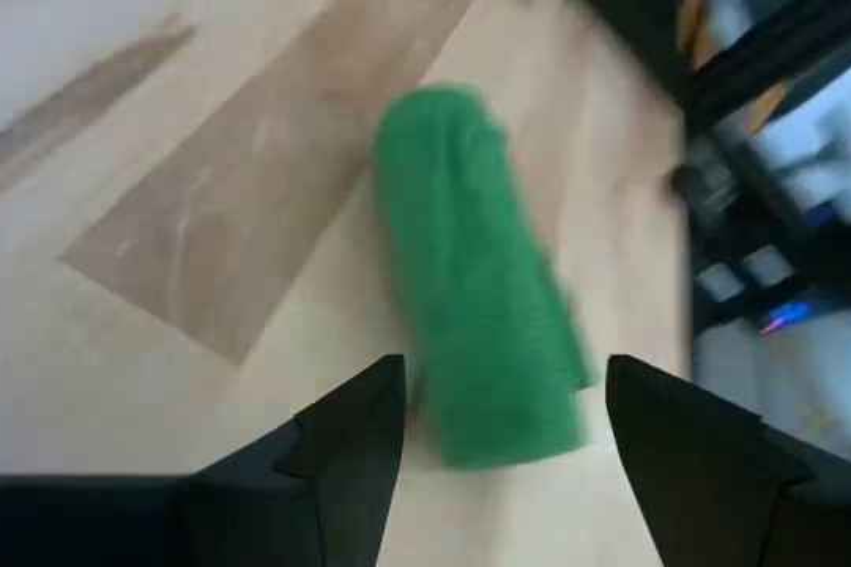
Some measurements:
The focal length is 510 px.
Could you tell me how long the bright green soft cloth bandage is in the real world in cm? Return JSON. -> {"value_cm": 10.9}
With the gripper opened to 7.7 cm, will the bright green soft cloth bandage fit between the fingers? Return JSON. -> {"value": true}
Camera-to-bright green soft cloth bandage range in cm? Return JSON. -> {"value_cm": 13.5}
